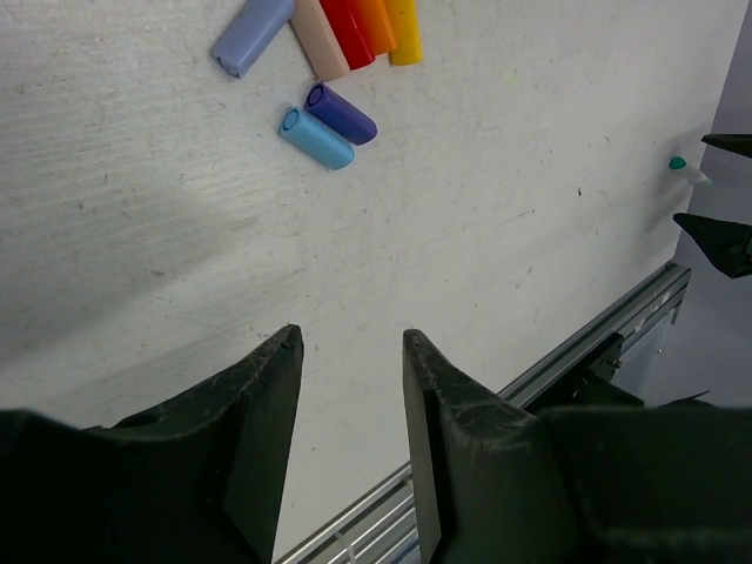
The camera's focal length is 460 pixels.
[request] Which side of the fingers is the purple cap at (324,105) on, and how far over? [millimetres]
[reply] Looks like 11 mm to the left.
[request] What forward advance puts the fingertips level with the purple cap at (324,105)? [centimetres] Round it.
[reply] Still 8 cm.
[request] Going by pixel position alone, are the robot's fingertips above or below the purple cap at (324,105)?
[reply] The robot's fingertips appear below the purple cap at (324,105) in the image.
